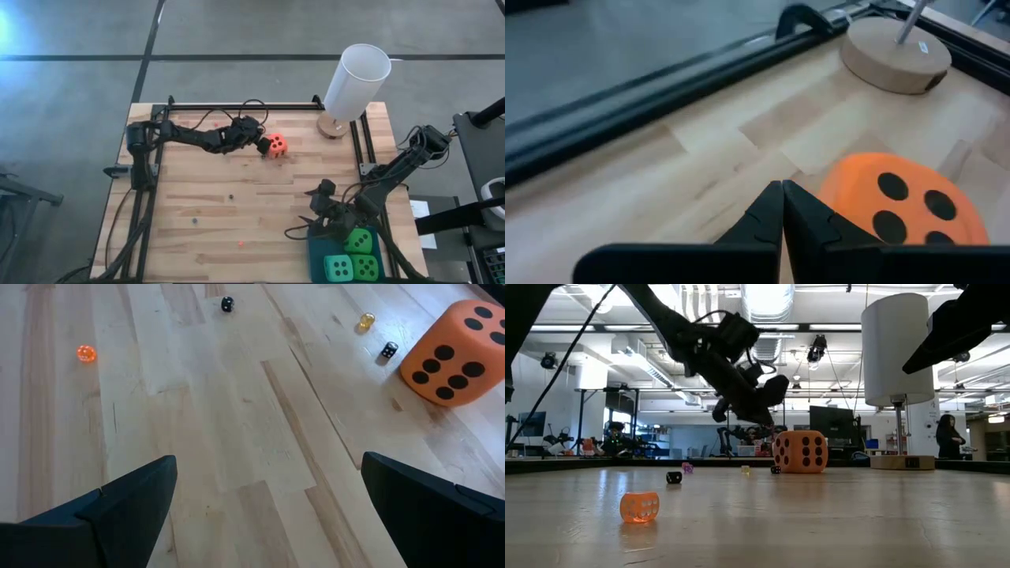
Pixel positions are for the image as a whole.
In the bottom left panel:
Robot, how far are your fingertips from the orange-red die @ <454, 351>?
The fingertips are 25cm from the orange-red die @ <454, 351>.

